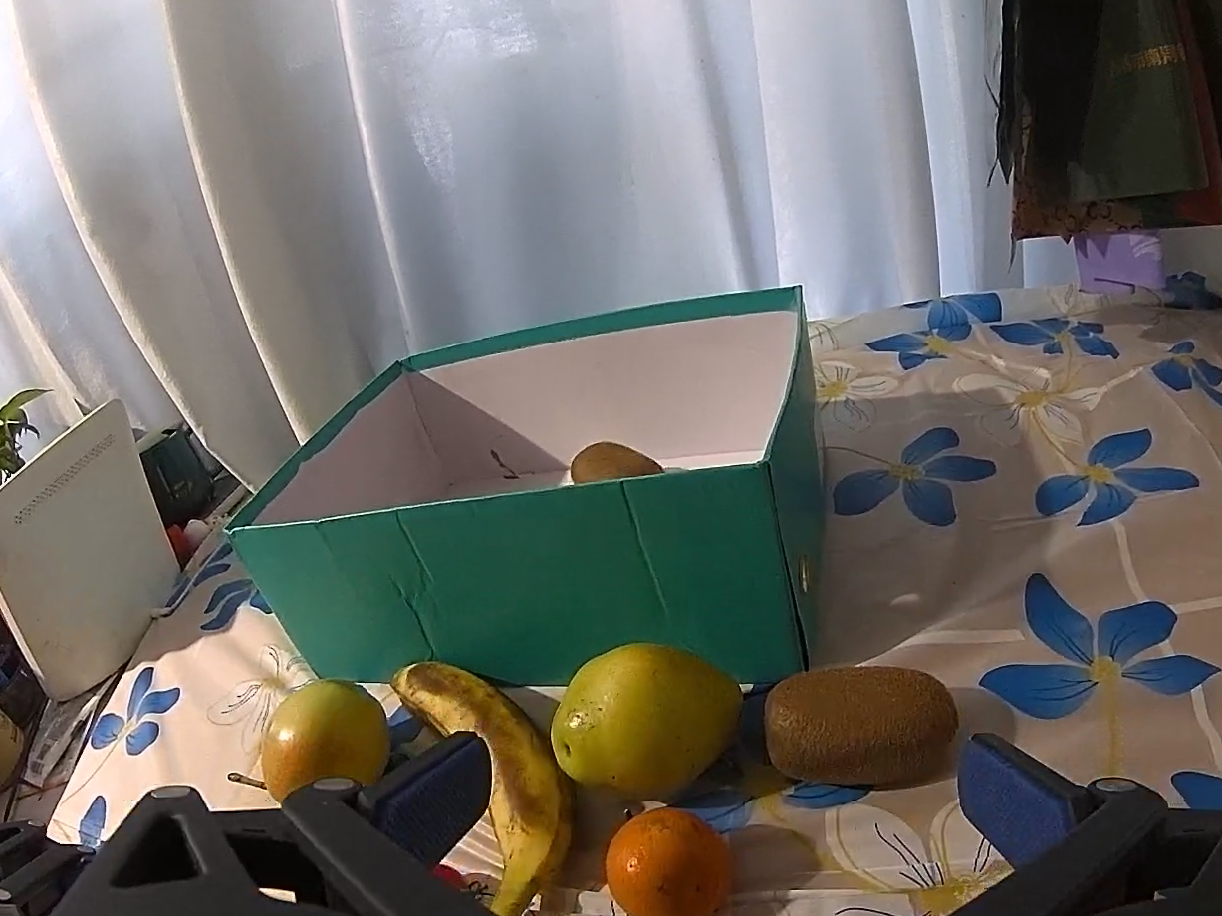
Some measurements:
(1) To centre the brown kiwi seen at (870, 725) in view, should the wrist camera pan left or right?
Solution: right
(2) If a finger tracing straight across the picture must touch the brown kiwi seen at (870, 725) before the green pear seen at (643, 716), does it start from the right or left?
Solution: right
(3) Which side should I shove the box seen at (427, 527) from, left or right, so it slides out of the frame across the more distant side edge?
Solution: left
(4) To drag the box seen at (427, 527) toward the middle of the image, which side of it do you hold, left or right?
Solution: right
